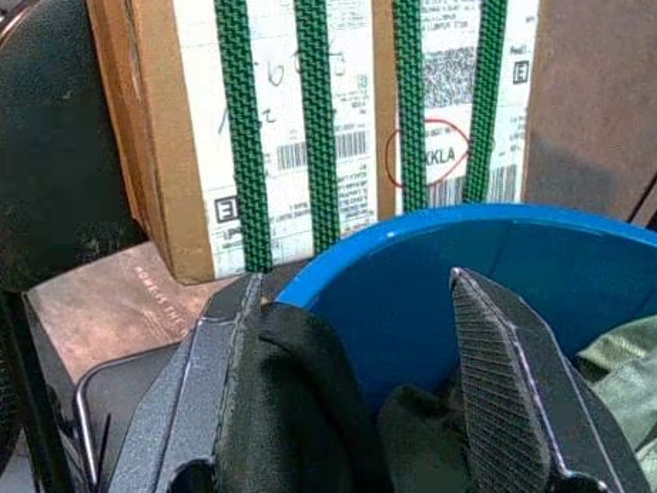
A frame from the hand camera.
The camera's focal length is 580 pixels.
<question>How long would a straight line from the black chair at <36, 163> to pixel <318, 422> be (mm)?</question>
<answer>About 235 mm.</answer>
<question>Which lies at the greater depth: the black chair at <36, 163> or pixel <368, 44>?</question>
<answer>My answer is the black chair at <36, 163>.</answer>
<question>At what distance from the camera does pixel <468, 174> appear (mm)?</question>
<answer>Roughly 346 mm from the viewpoint.</answer>
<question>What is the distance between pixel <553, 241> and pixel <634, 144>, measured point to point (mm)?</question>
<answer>Roughly 219 mm in a straight line.</answer>
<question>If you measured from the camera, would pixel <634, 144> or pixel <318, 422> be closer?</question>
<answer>It's pixel <318, 422>.</answer>
